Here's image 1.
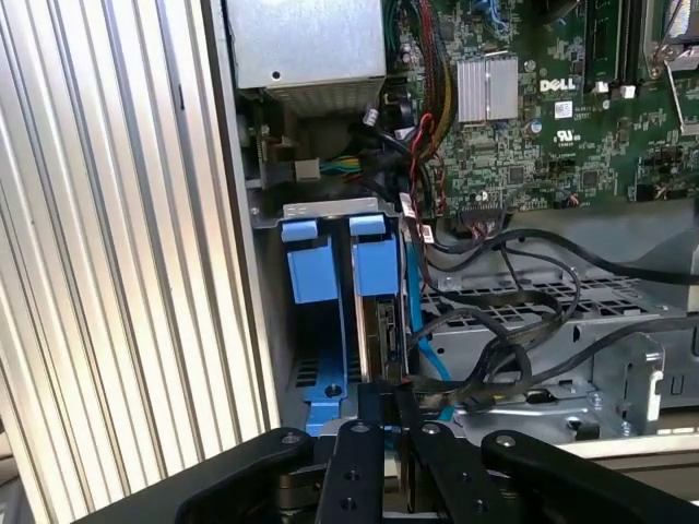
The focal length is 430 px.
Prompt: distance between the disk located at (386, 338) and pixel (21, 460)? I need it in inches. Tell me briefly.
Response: About 15.5 inches apart.

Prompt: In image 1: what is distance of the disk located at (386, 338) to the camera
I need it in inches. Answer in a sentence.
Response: That's 8.8 inches.

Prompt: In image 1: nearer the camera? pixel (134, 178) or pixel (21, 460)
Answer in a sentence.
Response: Pixel (134, 178) is nearer.

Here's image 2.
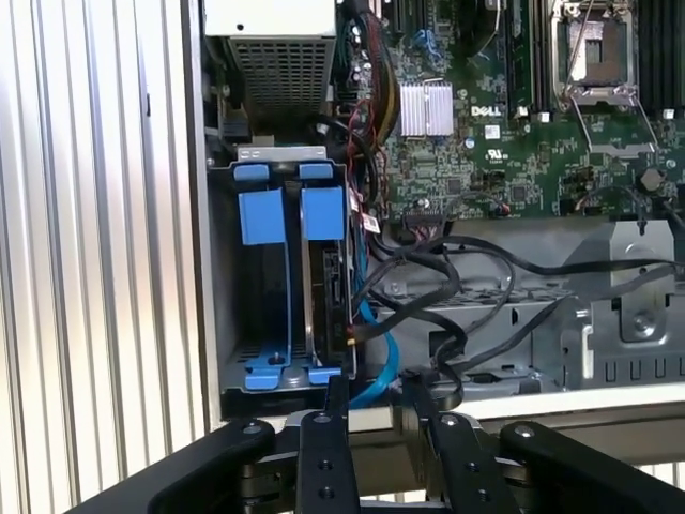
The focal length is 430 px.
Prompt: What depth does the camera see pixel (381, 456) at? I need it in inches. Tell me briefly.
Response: Roughly 8.2 inches.

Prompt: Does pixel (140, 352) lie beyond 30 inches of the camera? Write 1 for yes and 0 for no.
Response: 0

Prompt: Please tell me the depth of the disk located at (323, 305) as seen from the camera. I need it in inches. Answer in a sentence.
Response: The depth is 8.7 inches.

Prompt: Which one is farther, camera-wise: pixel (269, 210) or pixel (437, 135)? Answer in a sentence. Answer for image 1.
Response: Pixel (437, 135) is further.

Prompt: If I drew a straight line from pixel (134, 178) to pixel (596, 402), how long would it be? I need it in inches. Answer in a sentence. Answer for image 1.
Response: The distance is about 14.4 inches.

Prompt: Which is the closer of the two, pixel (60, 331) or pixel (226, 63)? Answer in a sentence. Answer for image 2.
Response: That's pixel (226, 63).

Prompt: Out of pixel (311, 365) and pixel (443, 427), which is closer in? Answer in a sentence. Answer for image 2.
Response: It's pixel (443, 427).

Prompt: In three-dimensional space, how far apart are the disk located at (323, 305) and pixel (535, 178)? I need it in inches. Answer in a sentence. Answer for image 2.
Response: My estimate is 9.9 inches.

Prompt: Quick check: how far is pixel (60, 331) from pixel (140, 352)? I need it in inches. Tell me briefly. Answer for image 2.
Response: Approximately 2.6 inches.

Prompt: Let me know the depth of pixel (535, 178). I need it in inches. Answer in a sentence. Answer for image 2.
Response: The depth is 14.5 inches.

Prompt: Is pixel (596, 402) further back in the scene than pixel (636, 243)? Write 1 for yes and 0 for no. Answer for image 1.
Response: 0

